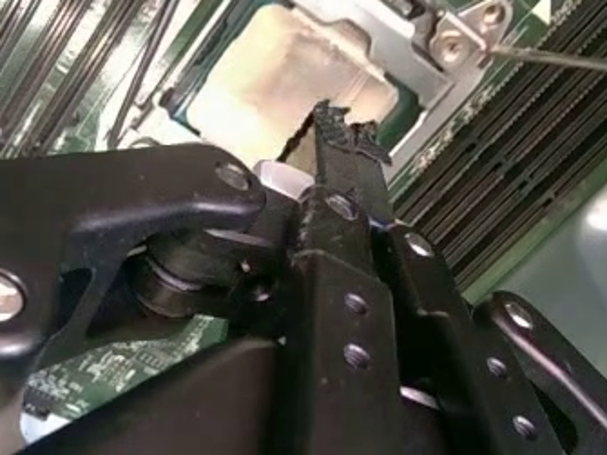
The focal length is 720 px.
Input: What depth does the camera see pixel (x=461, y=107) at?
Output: 192 millimeters
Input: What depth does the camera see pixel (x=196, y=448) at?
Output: 69 millimeters
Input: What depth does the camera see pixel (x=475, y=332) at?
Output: 102 millimeters
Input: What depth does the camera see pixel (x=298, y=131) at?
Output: 169 millimeters
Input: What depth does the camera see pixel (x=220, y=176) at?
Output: 113 millimeters
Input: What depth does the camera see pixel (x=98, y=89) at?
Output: 181 millimeters
